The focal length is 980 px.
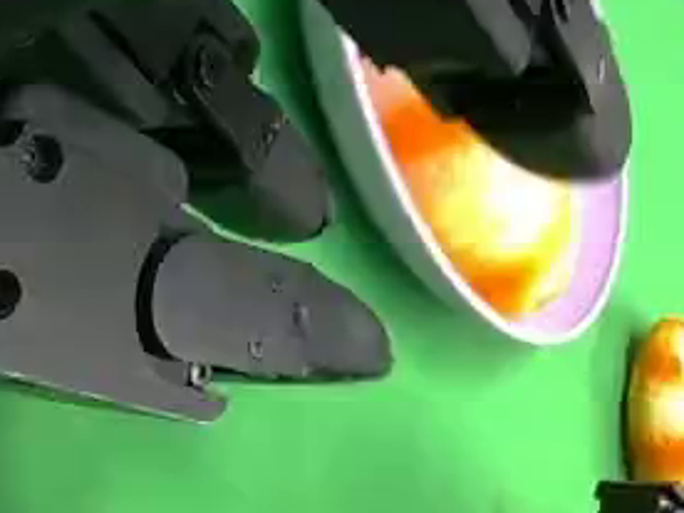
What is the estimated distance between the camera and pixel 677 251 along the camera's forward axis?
0.51m

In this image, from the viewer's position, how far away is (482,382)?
0.32 m

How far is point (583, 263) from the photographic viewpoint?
1.186ft

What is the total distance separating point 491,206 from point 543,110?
0.13 metres

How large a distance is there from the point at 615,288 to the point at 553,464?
0.11m

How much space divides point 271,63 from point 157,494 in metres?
0.11

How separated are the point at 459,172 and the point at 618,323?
187mm

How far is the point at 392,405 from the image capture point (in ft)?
0.90

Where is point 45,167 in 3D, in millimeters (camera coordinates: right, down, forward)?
(-30, -9, 103)

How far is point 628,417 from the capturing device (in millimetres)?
404

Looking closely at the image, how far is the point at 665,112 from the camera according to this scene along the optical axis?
0.55 metres

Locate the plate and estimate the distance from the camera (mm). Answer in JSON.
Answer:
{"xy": [593, 276], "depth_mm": 357}

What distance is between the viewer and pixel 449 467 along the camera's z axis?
0.29 meters

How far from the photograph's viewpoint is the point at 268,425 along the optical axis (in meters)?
0.23

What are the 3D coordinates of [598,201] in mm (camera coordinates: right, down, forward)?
(102, -22, 380)
